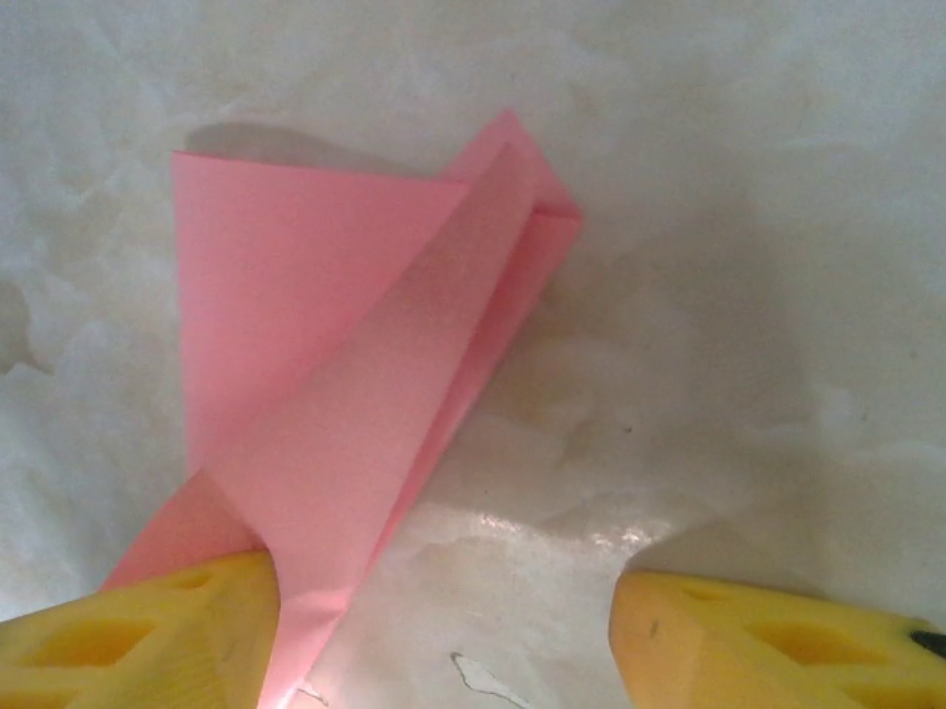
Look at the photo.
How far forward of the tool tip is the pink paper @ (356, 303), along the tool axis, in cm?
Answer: 2.2 centimeters.
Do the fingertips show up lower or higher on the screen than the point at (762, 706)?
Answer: Higher.
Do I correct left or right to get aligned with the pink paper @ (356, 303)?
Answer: Left.
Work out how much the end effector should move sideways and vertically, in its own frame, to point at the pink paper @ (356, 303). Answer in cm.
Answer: Left 2.0 centimeters / up 3.9 centimeters.
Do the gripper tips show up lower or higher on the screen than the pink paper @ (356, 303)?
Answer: Lower.
